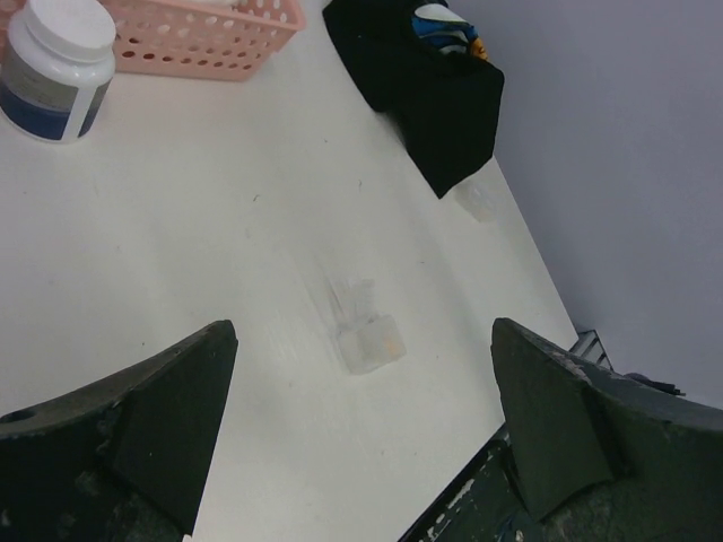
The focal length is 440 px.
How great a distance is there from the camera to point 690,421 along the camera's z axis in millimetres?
64

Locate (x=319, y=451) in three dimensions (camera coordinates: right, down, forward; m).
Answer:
(-0.037, 0.137, 0.332)

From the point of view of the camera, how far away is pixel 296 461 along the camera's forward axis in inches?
12.48

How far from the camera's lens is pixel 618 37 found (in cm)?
65.3

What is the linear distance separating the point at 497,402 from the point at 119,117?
463 mm

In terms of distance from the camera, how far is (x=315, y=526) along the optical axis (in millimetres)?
310

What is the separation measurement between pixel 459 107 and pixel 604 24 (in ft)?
1.02

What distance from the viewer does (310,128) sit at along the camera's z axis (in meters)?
0.45

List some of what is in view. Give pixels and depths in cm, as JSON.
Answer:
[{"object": "container", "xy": [367, 335], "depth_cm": 39.1}]

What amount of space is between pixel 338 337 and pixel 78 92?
24.9cm

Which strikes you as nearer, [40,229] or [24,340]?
[24,340]

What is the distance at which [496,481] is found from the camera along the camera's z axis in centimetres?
45.3

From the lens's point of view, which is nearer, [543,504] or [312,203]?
[543,504]

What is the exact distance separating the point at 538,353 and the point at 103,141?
0.32 m

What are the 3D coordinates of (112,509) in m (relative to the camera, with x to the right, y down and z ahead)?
(-0.045, 0.042, 0.077)

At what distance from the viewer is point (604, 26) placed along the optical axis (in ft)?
2.17

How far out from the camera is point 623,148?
682 mm

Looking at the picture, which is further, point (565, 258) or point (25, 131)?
point (565, 258)
